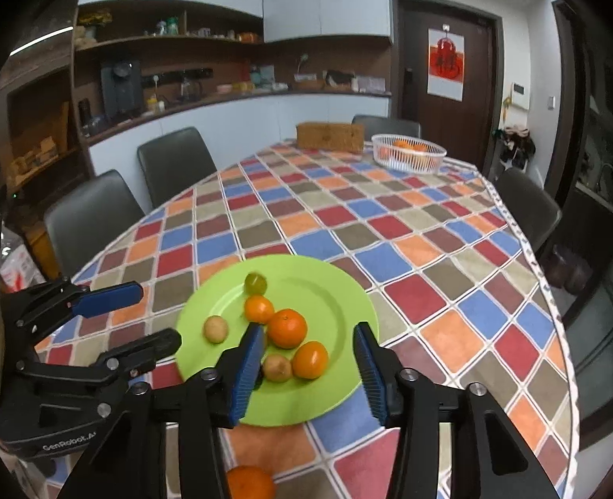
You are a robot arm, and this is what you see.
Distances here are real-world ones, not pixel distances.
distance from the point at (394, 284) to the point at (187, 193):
0.563 metres
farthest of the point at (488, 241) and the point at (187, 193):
the point at (187, 193)
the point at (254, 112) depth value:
1.498 metres
